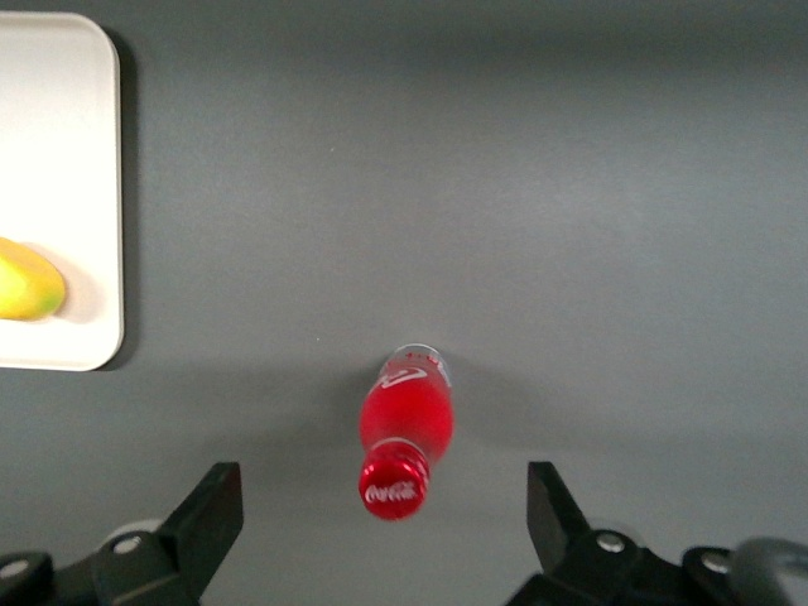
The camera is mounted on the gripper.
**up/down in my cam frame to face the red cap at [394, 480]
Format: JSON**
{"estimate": "down"}

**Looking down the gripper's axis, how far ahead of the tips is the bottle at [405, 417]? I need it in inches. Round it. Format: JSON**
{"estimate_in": 3}

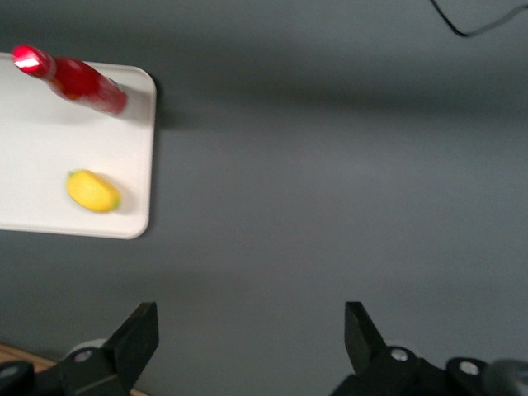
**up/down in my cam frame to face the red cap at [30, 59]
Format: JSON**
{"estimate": "up"}

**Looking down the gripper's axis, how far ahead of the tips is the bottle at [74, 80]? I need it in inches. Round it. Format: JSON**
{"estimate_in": 9}

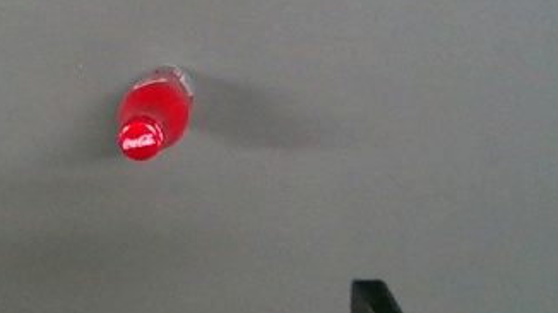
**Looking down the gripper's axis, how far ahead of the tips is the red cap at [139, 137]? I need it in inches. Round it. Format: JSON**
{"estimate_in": 10}

